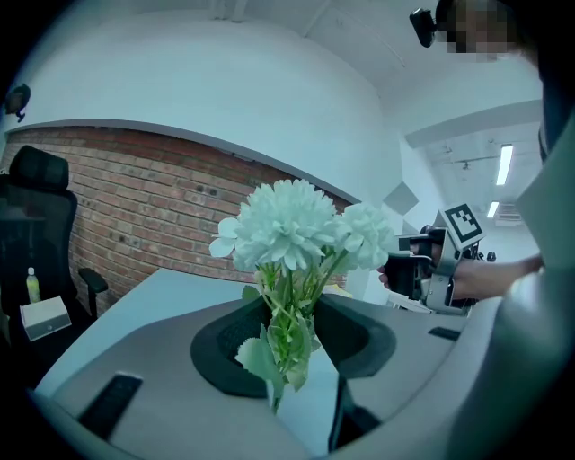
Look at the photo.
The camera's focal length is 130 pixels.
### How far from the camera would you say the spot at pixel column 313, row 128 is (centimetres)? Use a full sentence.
In this image, the depth of the spot at pixel column 313, row 128 is roughly 70.5 centimetres.

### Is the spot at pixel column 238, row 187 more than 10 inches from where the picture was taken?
Yes

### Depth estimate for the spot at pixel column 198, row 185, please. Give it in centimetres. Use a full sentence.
In camera coordinates, the spot at pixel column 198, row 185 has a depth of 60.2 centimetres.

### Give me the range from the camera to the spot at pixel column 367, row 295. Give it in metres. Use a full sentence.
The z-distance from the camera to the spot at pixel column 367, row 295 is 0.871 metres.

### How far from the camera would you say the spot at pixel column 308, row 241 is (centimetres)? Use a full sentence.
From where the picture was taken, the spot at pixel column 308, row 241 is about 7.6 centimetres away.

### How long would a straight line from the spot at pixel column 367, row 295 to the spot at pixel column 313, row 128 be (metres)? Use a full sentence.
The segment joining the spot at pixel column 367, row 295 and the spot at pixel column 313, row 128 has a length of 1.199 metres.

